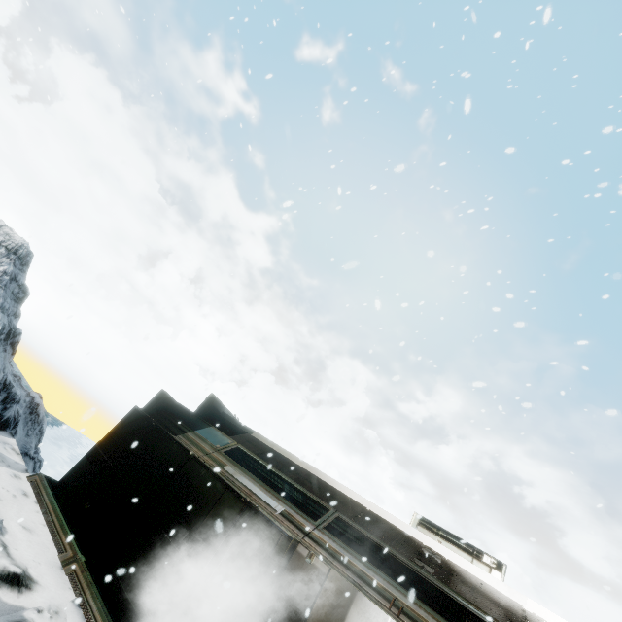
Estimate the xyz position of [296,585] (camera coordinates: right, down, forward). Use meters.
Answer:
(-0.25, 4.87, 5.52)

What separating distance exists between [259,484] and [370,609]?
148 inches

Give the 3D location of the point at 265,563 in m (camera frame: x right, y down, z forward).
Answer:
(-0.83, 4.65, 5.73)

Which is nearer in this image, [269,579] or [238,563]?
[269,579]

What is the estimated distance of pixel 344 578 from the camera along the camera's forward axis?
534 centimetres

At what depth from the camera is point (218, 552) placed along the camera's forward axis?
614 cm

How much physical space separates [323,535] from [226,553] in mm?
1908

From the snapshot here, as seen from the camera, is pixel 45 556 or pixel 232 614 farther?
pixel 45 556

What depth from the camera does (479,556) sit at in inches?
359

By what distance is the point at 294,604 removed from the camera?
5316 millimetres

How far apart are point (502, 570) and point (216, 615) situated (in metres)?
8.03

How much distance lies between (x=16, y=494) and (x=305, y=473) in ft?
23.4

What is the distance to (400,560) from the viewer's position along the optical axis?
6527mm

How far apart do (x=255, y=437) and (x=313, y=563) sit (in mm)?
6015

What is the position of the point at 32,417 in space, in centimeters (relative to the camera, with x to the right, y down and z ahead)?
(-1128, 431, 1259)

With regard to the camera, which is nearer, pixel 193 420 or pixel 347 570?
pixel 347 570

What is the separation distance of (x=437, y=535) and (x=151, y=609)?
814 centimetres

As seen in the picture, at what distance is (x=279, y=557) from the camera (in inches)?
226

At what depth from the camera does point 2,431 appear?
10109 millimetres

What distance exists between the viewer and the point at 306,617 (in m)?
4.88

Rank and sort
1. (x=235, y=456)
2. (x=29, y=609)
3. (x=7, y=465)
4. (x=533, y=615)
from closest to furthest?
(x=29, y=609), (x=533, y=615), (x=7, y=465), (x=235, y=456)

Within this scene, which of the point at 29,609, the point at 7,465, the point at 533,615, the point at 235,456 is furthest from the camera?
the point at 235,456

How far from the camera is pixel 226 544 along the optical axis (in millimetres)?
6195
